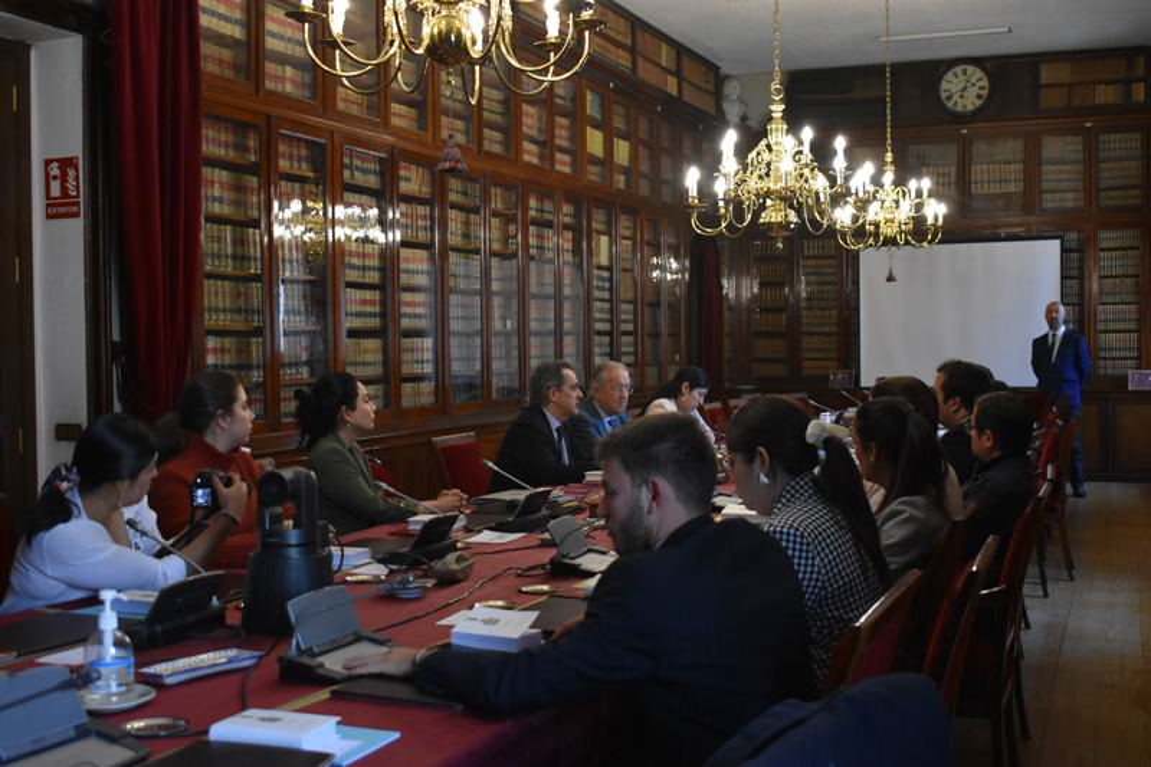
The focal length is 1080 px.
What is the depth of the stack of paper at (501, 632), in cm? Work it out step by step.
Edge pixels: (451, 629), (542, 635)
Actual size ≈ 16.8 cm
Apparent size = √((542 − 451)² + (635 − 629)²) = 91 px
Depth = focal length × actual size / apparent size = 1080 × 16.8 / 91 = 199.4 cm
